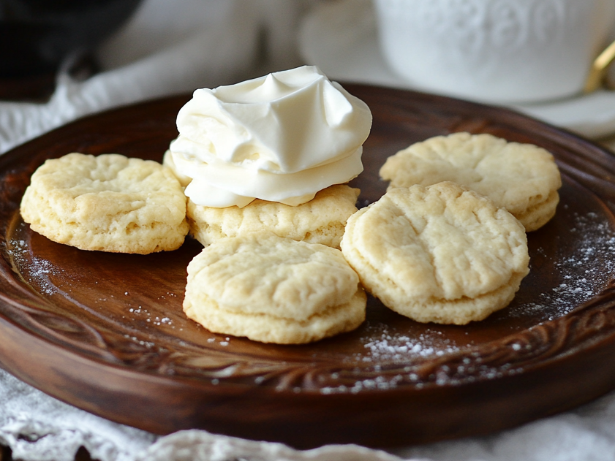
### How wide does the hand have to open to take the round biscuit at (436, 252) in m? Number only.
0.050

### Is it the swirl of cream or the white saucer that's closer to the camera?
swirl of cream

### Work out how long the swirl of cream is. (in m) Number only.
0.060

